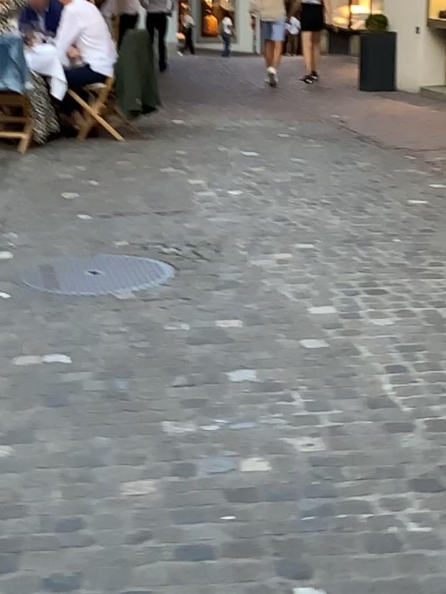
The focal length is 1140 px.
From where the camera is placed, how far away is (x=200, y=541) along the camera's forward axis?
2.79m

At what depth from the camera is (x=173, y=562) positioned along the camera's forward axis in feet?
8.83

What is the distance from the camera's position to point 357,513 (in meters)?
2.91

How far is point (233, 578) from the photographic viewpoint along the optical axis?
2616mm

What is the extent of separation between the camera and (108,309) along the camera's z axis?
4.59 metres

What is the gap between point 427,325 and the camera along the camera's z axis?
440cm

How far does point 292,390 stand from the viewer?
3.75 meters

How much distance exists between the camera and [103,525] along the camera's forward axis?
9.45 ft
